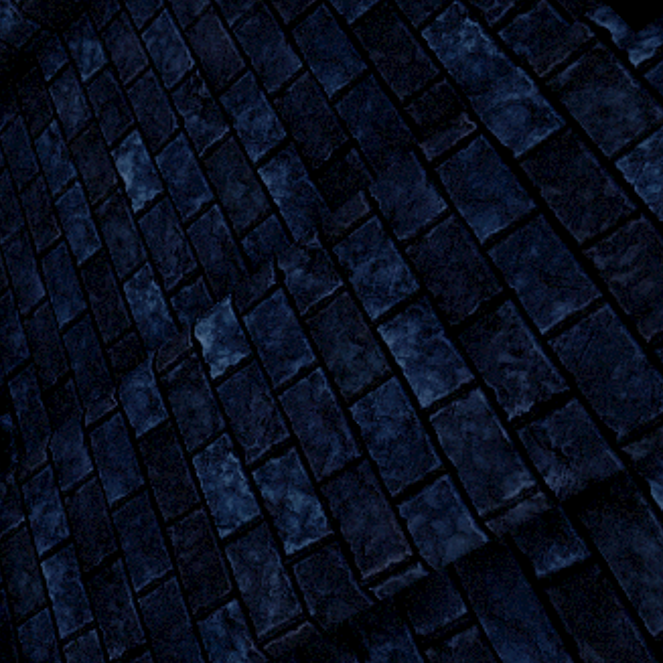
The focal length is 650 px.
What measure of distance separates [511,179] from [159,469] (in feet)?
4.62

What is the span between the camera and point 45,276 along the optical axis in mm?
2882

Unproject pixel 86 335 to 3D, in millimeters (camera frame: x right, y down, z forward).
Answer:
(-1011, 9, 2701)

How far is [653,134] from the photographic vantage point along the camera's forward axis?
154cm

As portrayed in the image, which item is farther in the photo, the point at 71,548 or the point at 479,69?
the point at 71,548

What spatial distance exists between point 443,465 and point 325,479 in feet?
1.15

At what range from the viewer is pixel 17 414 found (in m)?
2.83

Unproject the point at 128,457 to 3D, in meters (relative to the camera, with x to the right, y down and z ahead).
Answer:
(-0.68, 0.41, 2.21)

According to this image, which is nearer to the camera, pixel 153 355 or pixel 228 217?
pixel 153 355

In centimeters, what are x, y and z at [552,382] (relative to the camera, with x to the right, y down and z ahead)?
(54, 12, 158)

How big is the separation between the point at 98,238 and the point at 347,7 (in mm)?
1384

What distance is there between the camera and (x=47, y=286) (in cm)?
286

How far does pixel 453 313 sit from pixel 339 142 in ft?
2.77

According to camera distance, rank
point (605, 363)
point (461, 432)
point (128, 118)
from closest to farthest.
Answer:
point (605, 363) → point (461, 432) → point (128, 118)

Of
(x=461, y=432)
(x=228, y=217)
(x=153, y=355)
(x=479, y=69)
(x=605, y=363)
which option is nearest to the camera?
(x=605, y=363)

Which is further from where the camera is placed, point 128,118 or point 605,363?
point 128,118

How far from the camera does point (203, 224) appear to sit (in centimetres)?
248

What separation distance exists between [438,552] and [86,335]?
173cm

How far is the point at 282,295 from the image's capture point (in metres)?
2.00

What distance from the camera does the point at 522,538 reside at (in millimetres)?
1772

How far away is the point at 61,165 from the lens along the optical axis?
9.66ft

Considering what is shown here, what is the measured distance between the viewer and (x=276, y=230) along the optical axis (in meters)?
2.31

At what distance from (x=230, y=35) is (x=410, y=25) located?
2.63 feet
